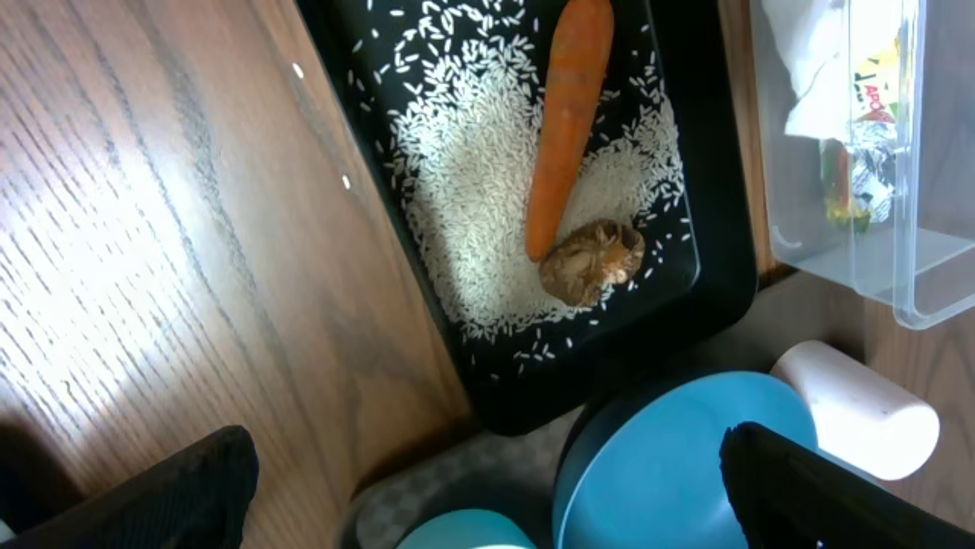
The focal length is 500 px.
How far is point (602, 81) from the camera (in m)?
0.245
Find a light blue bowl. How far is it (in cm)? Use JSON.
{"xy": [642, 497], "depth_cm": 37.3}
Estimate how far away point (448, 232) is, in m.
0.268
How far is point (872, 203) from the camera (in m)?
0.260
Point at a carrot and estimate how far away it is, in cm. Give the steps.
Position in the image: (584, 31)
Endpoints: (543, 125), (588, 133)
Apparent span = √((588 - 543)² + (133 - 125)²) = 46 px
Physical span ≈ 2.3 cm
Depth = focal length · physical span / apparent span = 500 · 2.3 / 46 = 25.0 cm
